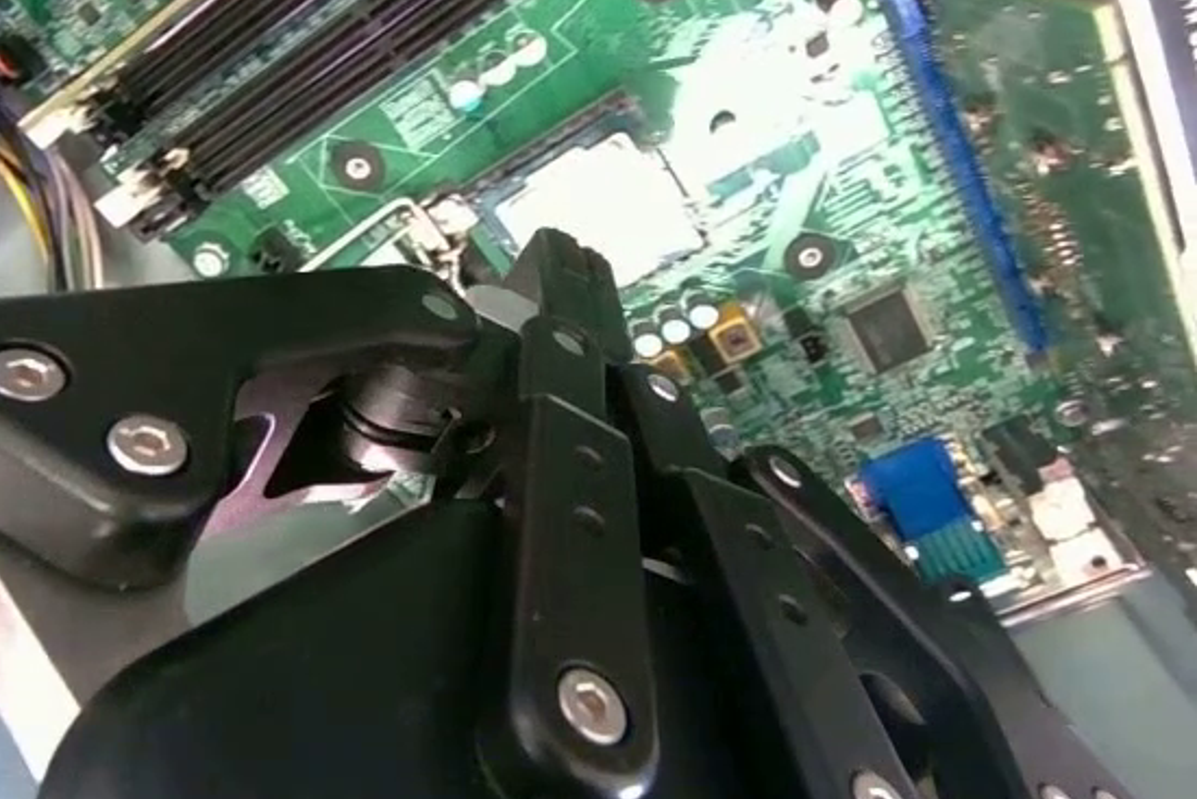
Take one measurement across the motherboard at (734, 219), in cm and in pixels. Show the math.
Physical size ≈ 18.5 cm
Edges: (109, 219), (1171, 219)
Apparent size = 1171 - 109 = 1062 px
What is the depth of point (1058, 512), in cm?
20.9
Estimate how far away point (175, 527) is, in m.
0.070
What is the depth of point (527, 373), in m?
0.109
